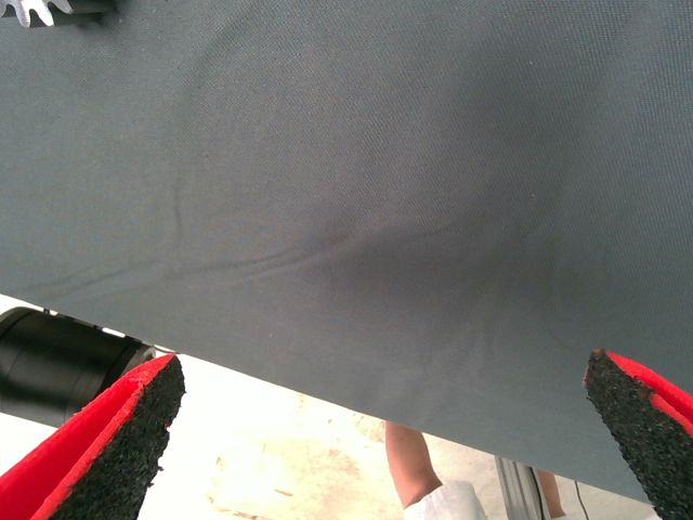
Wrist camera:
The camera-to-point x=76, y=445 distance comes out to 6.8cm.
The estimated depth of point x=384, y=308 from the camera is 21.2cm.
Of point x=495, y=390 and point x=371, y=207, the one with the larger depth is point x=495, y=390.
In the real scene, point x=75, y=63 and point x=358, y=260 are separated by 13.8cm, point to point.
